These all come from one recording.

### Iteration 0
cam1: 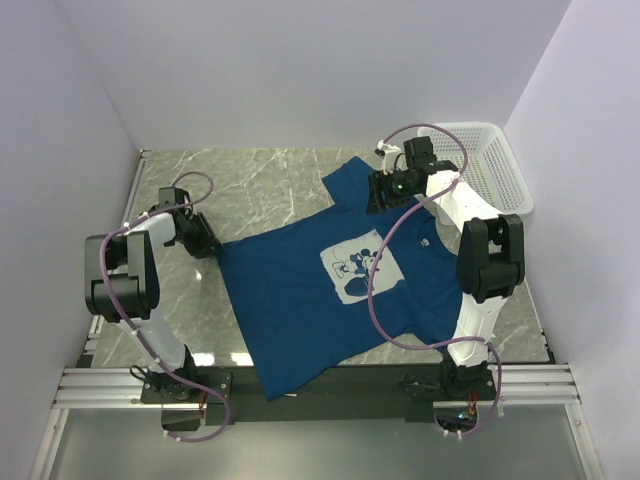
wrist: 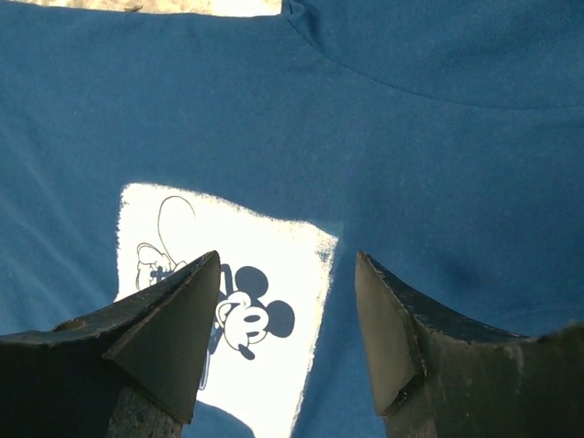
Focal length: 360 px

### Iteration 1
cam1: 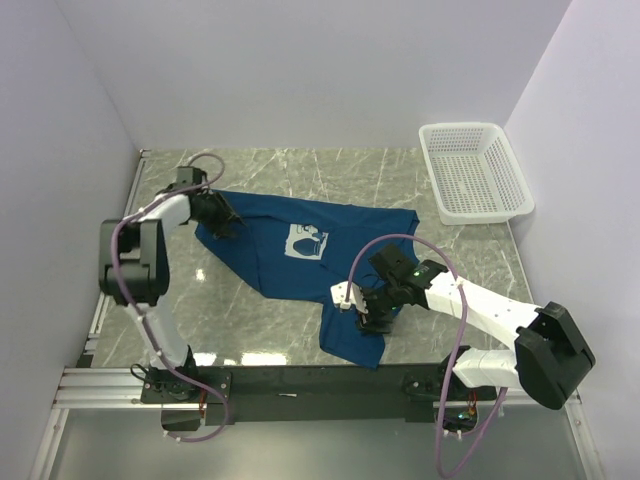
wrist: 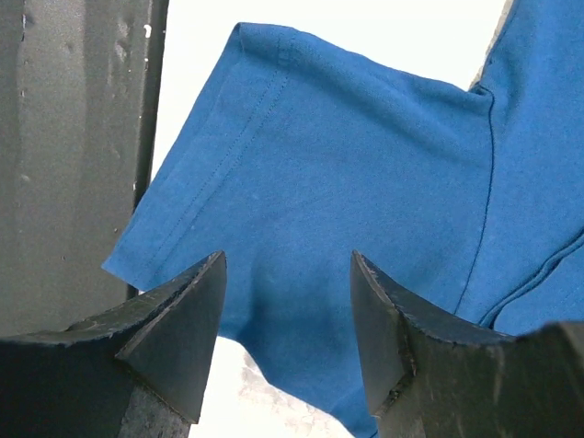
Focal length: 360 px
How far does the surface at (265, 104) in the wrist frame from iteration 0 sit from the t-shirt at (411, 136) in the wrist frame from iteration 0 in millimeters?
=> 92 mm
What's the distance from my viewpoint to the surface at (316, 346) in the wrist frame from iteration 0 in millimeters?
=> 257 mm
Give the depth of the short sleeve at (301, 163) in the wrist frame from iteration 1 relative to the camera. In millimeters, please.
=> 184 mm
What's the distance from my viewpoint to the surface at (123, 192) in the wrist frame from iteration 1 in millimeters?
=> 195 mm
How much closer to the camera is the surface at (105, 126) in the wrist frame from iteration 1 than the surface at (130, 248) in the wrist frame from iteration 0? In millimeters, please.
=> 107 mm
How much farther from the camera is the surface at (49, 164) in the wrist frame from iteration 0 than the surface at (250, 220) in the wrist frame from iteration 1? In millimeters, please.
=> 111 mm
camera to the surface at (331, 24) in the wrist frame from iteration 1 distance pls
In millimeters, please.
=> 172 mm
